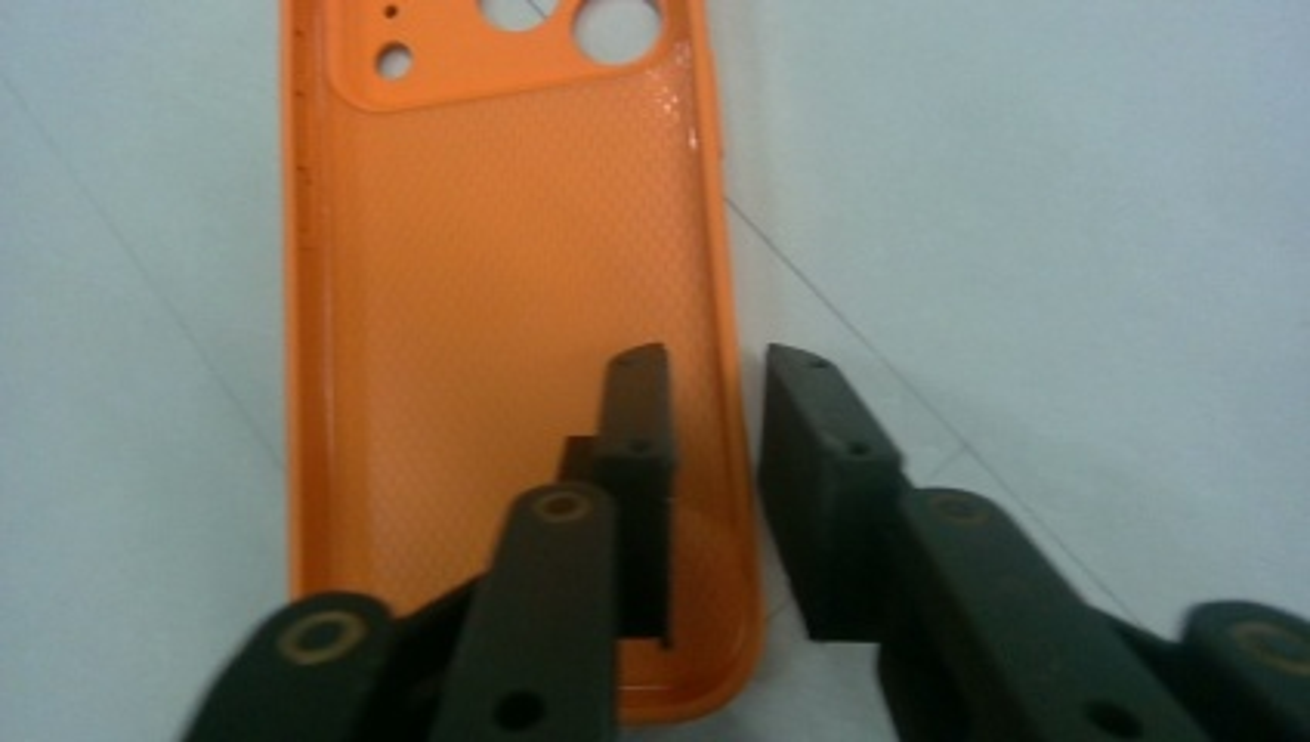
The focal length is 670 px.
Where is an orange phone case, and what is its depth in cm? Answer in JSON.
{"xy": [508, 245], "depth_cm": 12.1}
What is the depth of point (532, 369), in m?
0.118
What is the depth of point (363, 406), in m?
0.121
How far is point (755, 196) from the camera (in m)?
0.118
